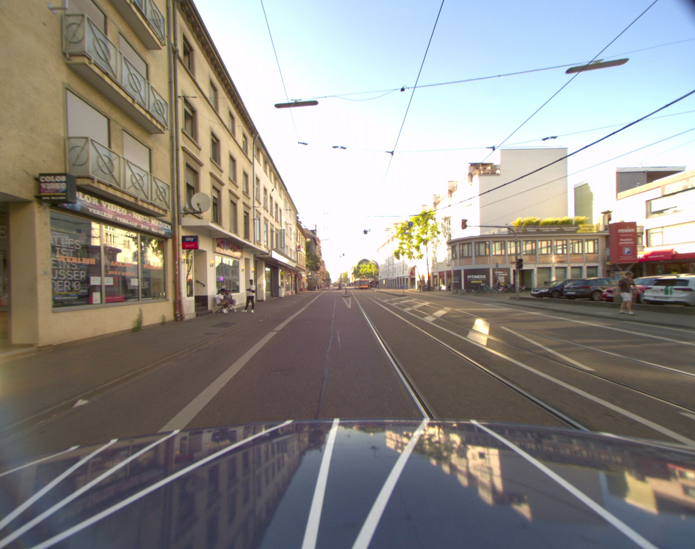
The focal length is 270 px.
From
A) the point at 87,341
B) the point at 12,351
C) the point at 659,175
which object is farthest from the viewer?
the point at 659,175

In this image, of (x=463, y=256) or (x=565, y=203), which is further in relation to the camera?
(x=565, y=203)

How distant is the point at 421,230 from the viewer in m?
47.4

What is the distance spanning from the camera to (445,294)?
2094 cm

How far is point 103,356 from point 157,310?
11.7 ft

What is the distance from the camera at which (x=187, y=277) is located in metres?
10.9

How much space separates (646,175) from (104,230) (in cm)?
4446

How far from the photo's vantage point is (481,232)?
30859 millimetres

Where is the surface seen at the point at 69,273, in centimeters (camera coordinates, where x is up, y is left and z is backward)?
(2, 703, -644)

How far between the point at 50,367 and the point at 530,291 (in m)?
22.8

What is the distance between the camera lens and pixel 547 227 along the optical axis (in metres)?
31.1

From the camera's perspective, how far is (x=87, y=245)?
6984 mm

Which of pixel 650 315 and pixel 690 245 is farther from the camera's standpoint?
pixel 690 245

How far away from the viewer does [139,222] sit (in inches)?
321

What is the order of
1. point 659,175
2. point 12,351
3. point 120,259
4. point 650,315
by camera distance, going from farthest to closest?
point 659,175 → point 650,315 → point 120,259 → point 12,351

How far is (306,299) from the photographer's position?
2985cm

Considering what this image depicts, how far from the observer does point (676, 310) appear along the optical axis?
9.28 metres

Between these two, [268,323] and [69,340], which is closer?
[69,340]

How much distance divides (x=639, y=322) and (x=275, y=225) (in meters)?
26.7

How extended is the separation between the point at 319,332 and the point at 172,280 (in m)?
6.02

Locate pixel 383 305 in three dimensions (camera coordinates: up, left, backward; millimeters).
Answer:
(-1661, -1887, -14184)

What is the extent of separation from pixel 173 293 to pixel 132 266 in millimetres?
1755

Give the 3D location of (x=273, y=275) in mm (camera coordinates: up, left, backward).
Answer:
(-193, 7860, -27458)
